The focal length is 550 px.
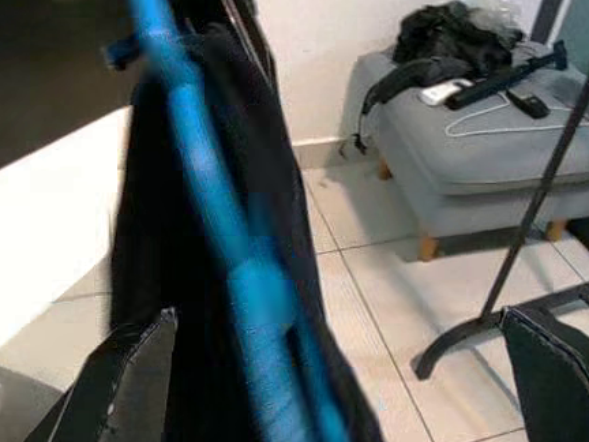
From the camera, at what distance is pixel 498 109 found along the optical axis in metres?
1.043

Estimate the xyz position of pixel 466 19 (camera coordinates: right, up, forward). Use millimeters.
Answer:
(340, 395, 1121)

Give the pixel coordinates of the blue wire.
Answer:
(252, 299)

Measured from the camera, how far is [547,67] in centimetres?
112.6

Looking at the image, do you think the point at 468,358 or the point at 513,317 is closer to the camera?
the point at 513,317

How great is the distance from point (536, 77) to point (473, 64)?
0.127m

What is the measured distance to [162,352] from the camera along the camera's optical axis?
10.0cm

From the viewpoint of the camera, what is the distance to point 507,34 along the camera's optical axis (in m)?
1.139

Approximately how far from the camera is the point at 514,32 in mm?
1151

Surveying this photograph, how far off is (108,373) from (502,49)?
46.17 inches

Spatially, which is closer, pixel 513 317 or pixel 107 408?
pixel 107 408

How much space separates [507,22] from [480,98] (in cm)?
21.6

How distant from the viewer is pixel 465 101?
1044 mm

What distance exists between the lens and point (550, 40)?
137.6 centimetres

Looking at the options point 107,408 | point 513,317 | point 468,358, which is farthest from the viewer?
point 468,358

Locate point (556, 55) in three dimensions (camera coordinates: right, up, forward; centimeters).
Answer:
(51.6, 32.5, 111.5)

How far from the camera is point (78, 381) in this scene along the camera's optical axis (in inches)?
3.22

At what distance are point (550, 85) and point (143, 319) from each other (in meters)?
1.153
